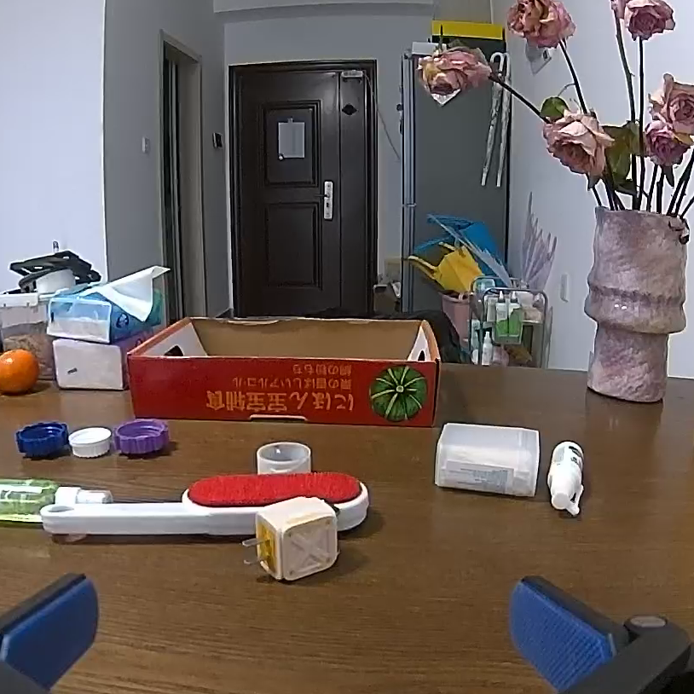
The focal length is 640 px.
After mirroring the image top-to-bottom, which would appear higher, the small white bottle at (567, 460) or the vase?
Answer: the small white bottle
Pushing the vase from its left side in the image, would it travel toward the edge or the middle of the photo?
Answer: the edge
